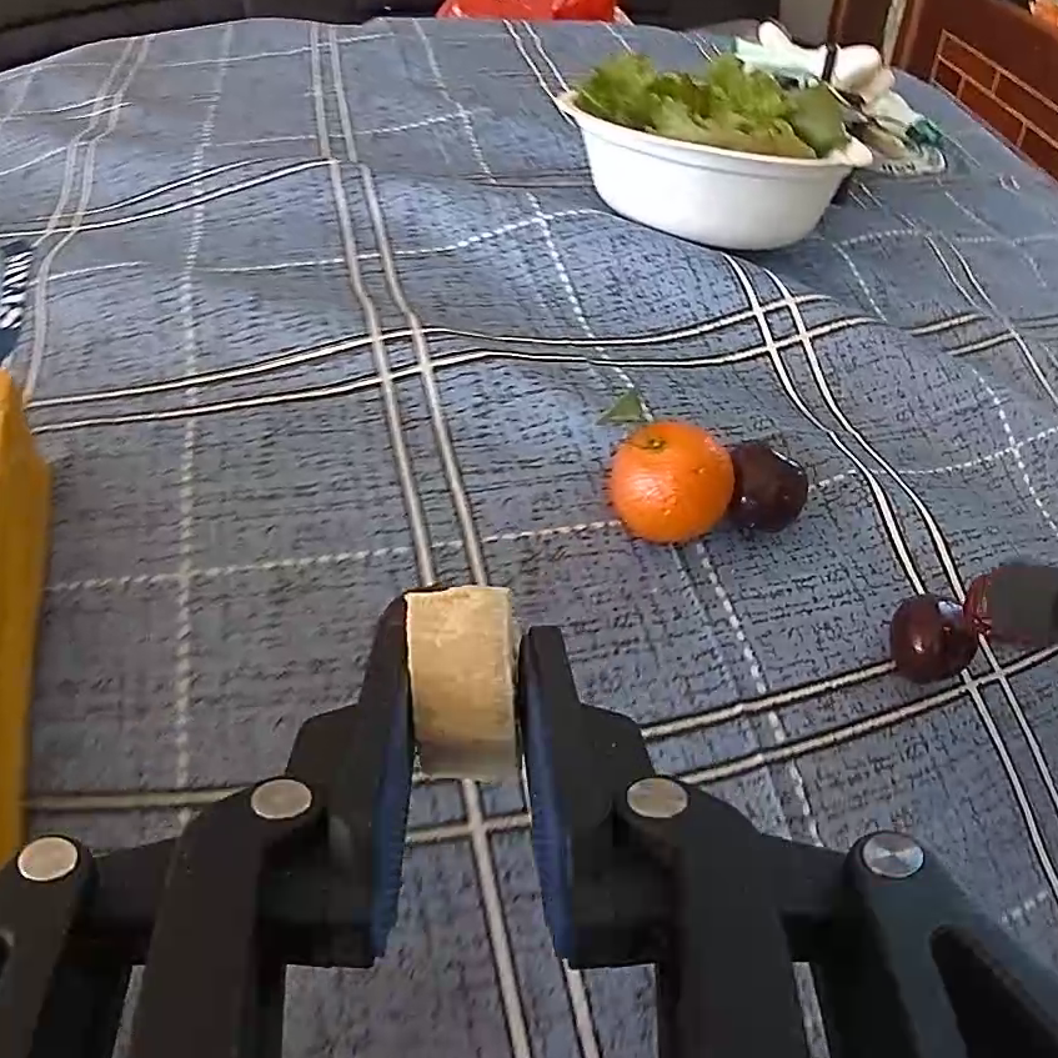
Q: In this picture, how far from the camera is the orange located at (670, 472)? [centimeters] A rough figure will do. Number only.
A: 21
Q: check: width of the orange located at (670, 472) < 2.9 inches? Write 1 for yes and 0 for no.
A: 1
